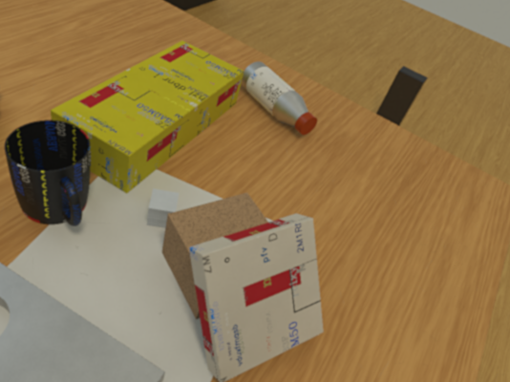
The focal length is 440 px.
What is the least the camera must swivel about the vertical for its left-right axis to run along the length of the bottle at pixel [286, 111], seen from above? About 53 degrees
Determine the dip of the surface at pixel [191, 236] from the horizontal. About 0 degrees
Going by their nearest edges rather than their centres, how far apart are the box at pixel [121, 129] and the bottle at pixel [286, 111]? About 2.4 centimetres
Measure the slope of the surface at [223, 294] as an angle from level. About 53 degrees
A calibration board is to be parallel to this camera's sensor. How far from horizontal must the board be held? About 47 degrees
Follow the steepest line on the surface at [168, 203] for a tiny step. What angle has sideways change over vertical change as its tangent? About 90 degrees
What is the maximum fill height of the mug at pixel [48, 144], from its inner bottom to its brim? About 6.9 centimetres
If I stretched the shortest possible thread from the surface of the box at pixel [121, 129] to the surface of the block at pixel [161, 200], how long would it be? About 3.0 centimetres
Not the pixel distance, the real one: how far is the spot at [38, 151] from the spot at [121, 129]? About 8.4 centimetres
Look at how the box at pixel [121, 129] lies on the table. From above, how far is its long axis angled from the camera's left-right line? About 62 degrees
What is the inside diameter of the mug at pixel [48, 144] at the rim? About 6.9 centimetres
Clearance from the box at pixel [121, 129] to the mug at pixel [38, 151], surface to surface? About 1.9 centimetres
